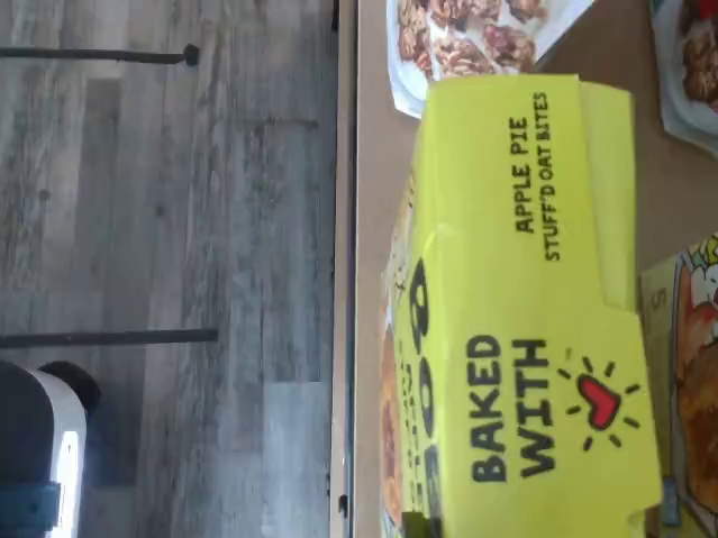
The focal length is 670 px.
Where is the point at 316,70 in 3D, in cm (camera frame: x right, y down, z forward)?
(-7.2, -33.4, 115.2)

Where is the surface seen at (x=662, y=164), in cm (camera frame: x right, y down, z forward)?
(14.8, -5.1, 33.1)

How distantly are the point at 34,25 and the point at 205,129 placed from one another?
346 mm

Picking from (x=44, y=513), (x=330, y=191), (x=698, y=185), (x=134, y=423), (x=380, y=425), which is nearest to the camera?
(x=380, y=425)

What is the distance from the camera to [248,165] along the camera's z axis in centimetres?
109.7

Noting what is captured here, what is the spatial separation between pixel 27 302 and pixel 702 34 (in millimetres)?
979

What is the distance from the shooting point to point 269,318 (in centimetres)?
103.1

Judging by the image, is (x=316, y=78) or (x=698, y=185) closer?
(x=698, y=185)

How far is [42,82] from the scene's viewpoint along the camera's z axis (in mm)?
1122

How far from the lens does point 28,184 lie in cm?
107.2

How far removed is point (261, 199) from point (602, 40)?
2.587ft

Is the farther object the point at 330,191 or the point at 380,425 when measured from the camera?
the point at 330,191

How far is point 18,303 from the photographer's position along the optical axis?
1018mm

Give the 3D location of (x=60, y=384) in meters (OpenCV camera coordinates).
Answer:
(-0.318, 0.123, 0.728)

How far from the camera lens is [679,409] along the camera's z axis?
0.261 meters

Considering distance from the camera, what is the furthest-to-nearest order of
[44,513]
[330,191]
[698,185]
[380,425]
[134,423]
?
[330,191] > [134,423] > [44,513] > [698,185] > [380,425]

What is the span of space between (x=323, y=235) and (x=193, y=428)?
349 mm

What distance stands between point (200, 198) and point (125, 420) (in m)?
0.354

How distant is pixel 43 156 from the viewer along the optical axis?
3.563ft

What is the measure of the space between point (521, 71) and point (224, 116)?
932 millimetres

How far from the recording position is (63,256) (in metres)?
1.042

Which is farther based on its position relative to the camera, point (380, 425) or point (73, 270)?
point (73, 270)

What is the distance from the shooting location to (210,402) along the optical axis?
3.252 ft
